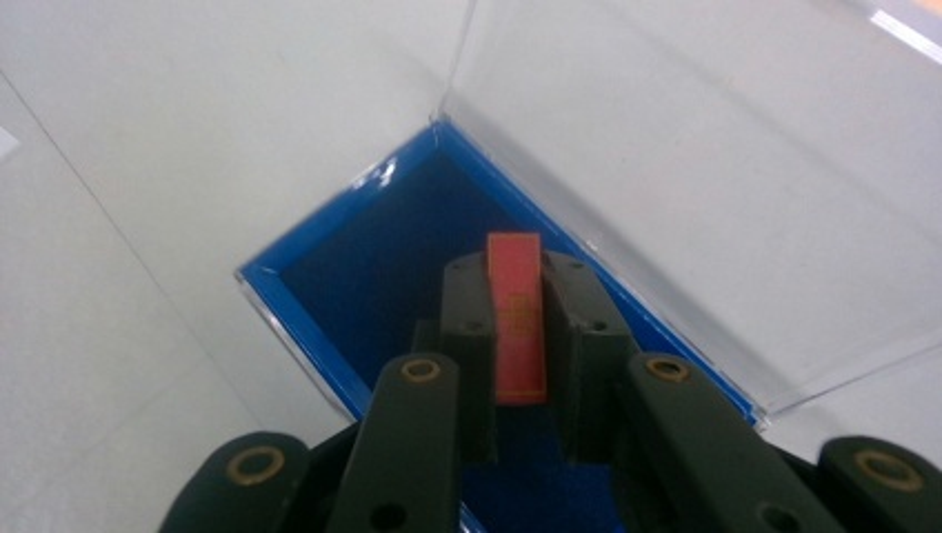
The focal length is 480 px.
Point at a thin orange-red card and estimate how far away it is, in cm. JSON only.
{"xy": [516, 318], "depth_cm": 9.5}
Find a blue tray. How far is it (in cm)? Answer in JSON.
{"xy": [334, 252], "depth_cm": 14.9}
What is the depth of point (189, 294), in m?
0.161
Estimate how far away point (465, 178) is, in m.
0.158
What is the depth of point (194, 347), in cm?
15.5
